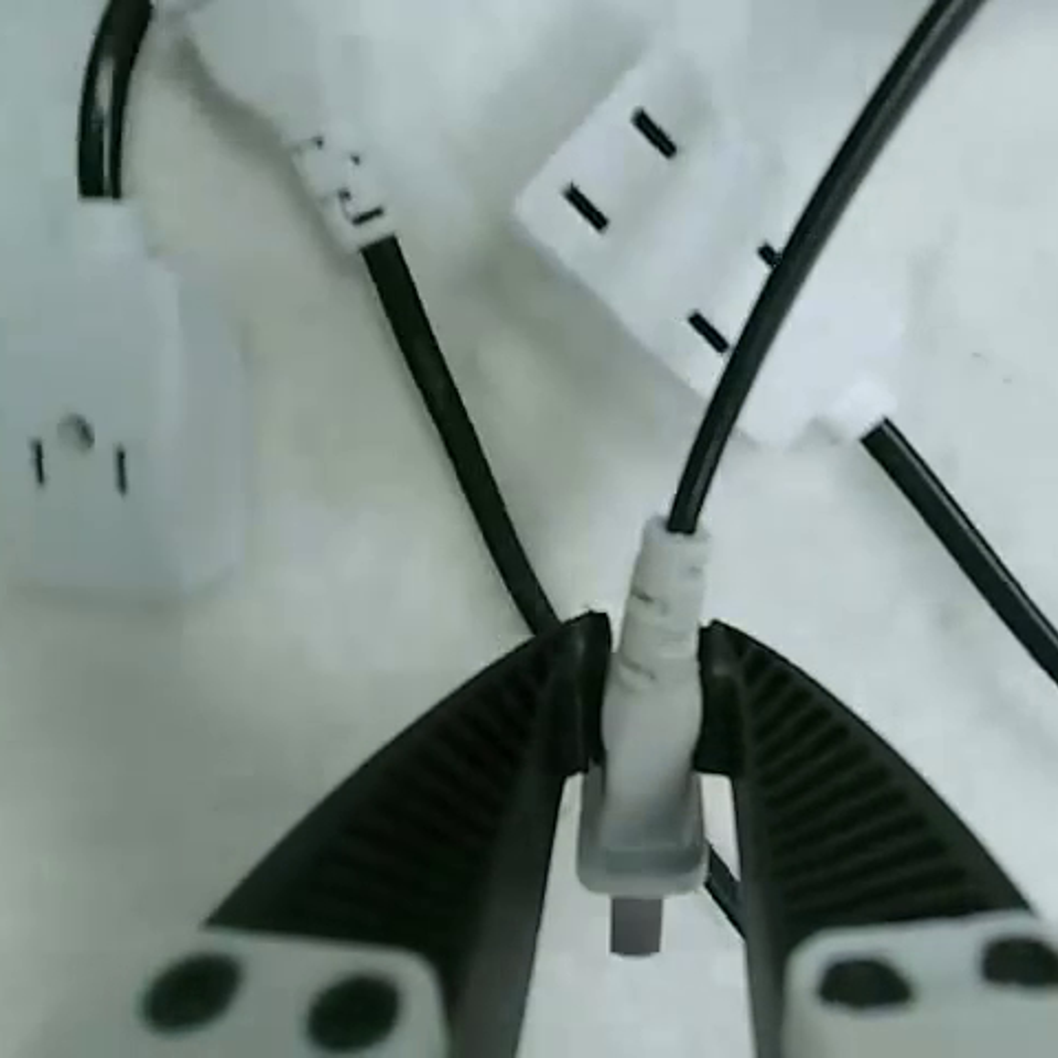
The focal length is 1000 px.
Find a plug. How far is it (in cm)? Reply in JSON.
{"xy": [115, 375], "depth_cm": 13.9}
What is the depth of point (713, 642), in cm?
13.0
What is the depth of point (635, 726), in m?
0.122
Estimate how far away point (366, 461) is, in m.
0.159
